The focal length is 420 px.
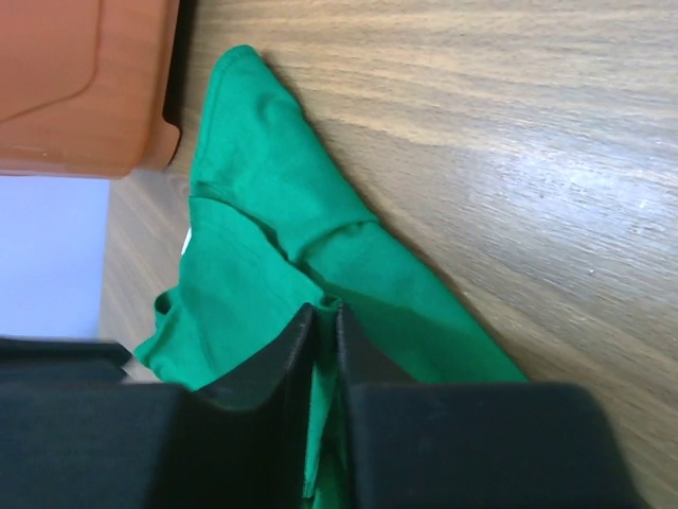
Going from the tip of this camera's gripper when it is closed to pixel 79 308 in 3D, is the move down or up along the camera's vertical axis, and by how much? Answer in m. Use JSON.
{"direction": "down", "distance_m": 0.053}

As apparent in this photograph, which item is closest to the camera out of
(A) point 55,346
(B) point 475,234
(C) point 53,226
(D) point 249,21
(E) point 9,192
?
(B) point 475,234

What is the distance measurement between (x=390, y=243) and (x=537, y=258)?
0.051 metres

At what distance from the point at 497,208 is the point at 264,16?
7.12 inches

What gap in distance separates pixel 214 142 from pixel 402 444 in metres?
0.229

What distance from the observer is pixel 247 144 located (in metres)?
0.208

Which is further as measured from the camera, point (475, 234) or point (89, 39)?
point (89, 39)

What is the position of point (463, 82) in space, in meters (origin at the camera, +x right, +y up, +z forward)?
(0.041, 0.059, 0.140)

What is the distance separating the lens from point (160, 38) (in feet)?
0.913

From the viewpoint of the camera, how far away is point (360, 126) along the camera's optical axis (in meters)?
0.177

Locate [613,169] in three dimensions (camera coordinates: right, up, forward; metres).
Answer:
(0.072, 0.023, 0.109)

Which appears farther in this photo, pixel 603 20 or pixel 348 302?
pixel 348 302

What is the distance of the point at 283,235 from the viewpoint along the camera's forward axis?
7.10 inches

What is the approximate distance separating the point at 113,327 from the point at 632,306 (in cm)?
53.0

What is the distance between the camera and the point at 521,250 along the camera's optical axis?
5.02 inches

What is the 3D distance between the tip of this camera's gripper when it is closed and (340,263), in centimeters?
2.0

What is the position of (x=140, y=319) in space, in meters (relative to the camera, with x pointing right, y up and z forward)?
(-0.203, -0.063, 0.416)

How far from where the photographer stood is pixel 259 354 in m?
0.097

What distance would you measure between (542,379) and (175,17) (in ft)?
1.020

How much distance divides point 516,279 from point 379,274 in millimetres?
46

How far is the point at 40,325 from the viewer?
1.851 feet

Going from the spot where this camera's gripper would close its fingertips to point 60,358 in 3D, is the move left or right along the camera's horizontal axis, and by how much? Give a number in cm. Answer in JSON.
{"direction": "left", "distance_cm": 11.2}

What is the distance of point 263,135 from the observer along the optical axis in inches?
7.64

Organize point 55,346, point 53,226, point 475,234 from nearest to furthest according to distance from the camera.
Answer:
point 475,234
point 55,346
point 53,226

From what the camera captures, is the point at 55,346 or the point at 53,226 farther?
the point at 53,226

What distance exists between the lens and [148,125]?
0.977 ft

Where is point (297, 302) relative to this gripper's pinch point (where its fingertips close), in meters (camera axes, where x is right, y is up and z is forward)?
(-0.012, 0.001, 0.022)
